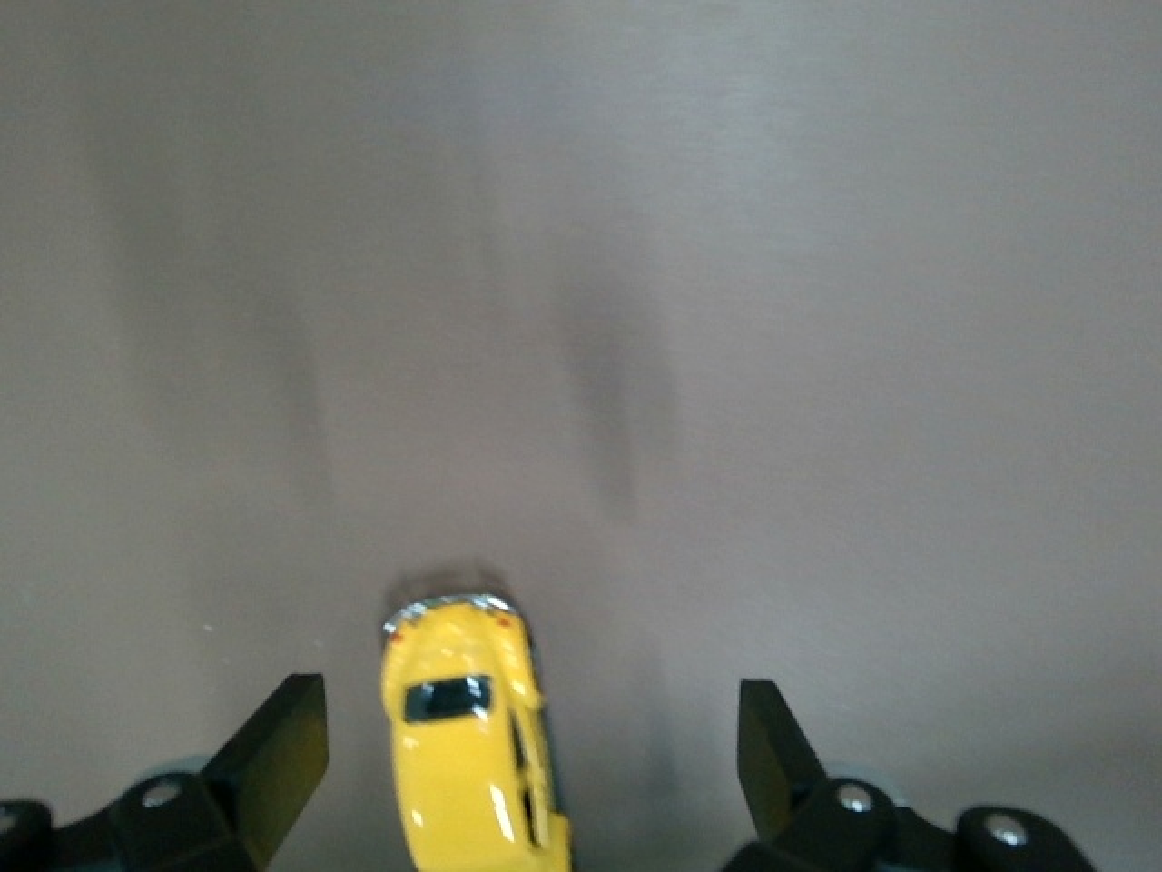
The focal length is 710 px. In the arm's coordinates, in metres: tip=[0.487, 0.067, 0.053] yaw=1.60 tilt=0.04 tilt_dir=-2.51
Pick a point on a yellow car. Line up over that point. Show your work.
Yellow car: at (462, 691)
Where the gripper would land: (554, 608)
Error right in the image ≈ -0.024 m
Error up in the image ≈ -0.015 m
Image right, in the arm's axes = (cos(yaw), sin(yaw)) = (cos(1.60), sin(1.60)) = (-0.029, 1.000)
Image up, in the arm's axes = (-sin(yaw), cos(yaw)) = (-1.000, -0.029)
Move = error right × image right + error up × image up = -0.024 × (-0.029, 1.000) + (-0.015) × (-1.000, -0.029) = (0.016, -0.024) m
New position = tip + move = (0.487, 0.067) + (0.016, -0.024) = (0.503, 0.043) m
Distance to move = √(0.016² + (-0.024)²) = 0.029 m
Lined up before moving (within 0.02 m)? 0.029 ≥ 0.02, so no
